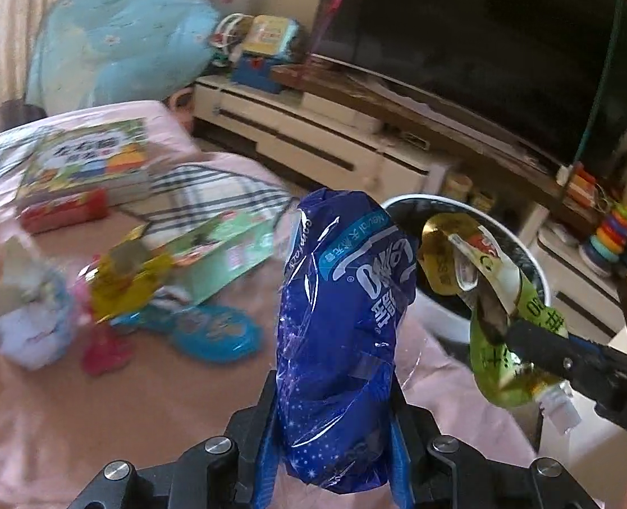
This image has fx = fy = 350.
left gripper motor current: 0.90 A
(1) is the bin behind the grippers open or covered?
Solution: It's open at the top, with no lid on it.
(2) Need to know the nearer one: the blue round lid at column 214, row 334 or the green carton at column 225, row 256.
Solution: blue round lid
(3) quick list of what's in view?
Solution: A blue Oreo package, a green spouted pouch, a bin, a TV, a low cabinet, a stacking ring toy, a checked cloth, a boxed item and assorted wrappers on a pink cloth.
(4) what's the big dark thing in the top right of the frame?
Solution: It's a flat-screen TV.
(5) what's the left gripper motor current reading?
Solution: 0.90 A
